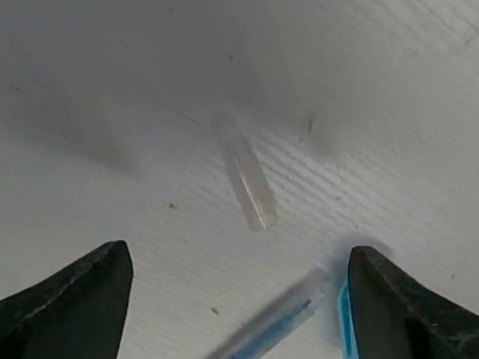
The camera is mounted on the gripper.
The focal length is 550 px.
Q: Check: the blue pen at (303, 299) lies to the left of the end effector? Return a boolean.
A: false
